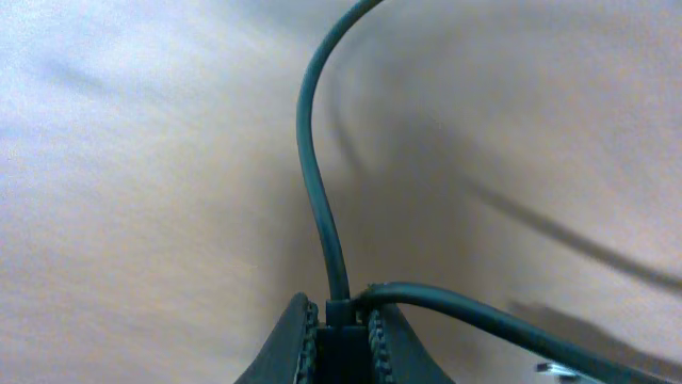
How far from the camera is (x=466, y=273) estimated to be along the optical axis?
0.117m

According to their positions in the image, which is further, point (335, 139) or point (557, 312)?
point (335, 139)

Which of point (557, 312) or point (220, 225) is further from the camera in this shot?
point (220, 225)

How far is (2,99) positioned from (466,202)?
22.3 centimetres

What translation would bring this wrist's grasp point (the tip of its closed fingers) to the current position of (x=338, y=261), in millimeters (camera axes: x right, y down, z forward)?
(-1, -14, 3)

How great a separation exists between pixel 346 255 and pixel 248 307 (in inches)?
1.60

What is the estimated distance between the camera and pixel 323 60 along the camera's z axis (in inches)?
5.49

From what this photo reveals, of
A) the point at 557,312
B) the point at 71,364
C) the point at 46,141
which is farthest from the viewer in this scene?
the point at 46,141

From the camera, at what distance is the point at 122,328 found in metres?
0.132

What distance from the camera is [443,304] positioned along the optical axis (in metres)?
0.095

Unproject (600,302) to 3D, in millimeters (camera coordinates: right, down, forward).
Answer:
(81, 35, 108)

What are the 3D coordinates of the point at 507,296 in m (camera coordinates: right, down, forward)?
(0.054, 0.034, 0.113)

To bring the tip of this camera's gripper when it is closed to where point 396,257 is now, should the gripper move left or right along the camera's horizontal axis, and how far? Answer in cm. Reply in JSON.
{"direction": "right", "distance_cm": 2.0}

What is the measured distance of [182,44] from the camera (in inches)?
6.30

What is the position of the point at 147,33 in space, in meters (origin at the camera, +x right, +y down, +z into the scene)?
(-0.095, -0.077, 0.165)

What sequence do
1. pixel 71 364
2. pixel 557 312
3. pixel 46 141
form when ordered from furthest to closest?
pixel 46 141, pixel 71 364, pixel 557 312

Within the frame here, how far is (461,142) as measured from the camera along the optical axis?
0.128 meters

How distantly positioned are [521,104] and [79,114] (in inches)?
7.57

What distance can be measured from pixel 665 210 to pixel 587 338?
0.049 m

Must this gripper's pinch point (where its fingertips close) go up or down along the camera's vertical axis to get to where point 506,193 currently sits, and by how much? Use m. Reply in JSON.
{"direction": "up", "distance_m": 0.033}

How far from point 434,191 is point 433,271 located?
1.11 inches

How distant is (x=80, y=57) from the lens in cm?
16.9

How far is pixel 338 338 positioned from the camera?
0.069 meters

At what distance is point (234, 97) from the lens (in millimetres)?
148

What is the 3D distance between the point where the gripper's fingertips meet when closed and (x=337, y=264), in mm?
14

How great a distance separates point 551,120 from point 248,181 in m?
0.116
